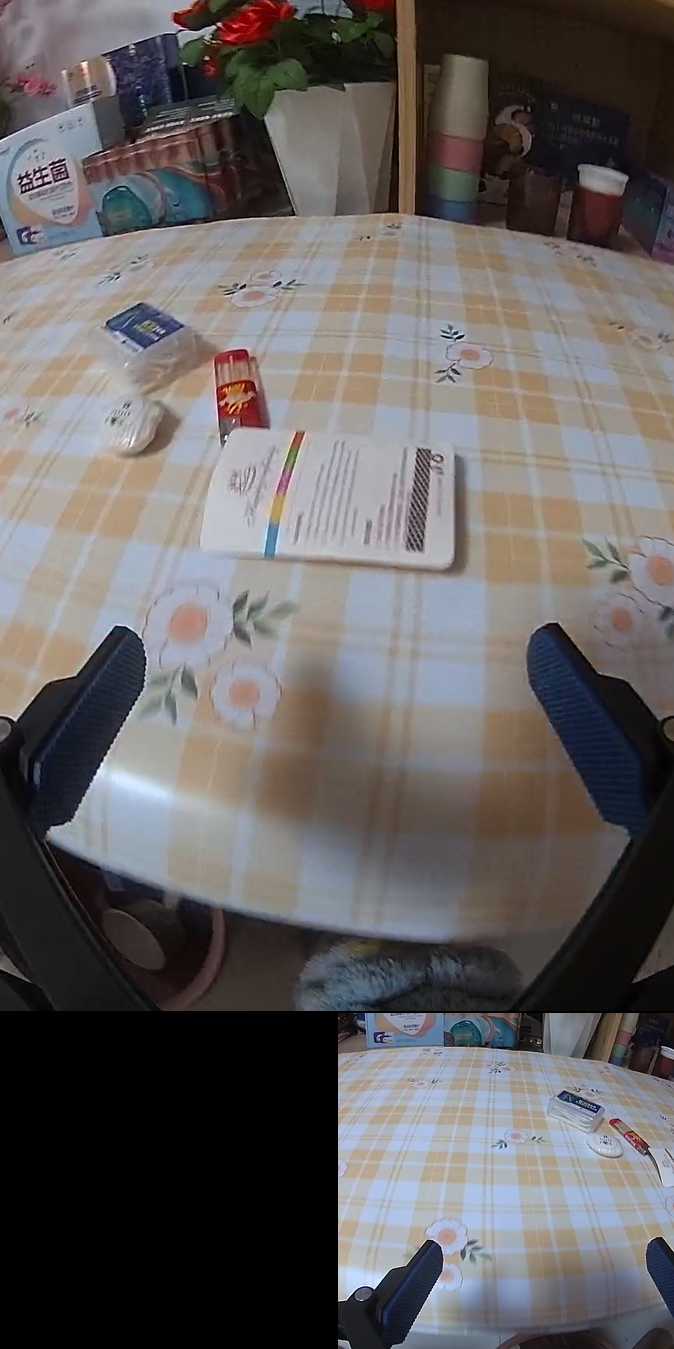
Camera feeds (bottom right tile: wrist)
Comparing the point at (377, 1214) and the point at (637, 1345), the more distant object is the point at (637, 1345).
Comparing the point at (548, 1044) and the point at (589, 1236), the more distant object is the point at (548, 1044).
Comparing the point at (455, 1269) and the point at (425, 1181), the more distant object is the point at (425, 1181).
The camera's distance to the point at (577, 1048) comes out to 60.5 centimetres.
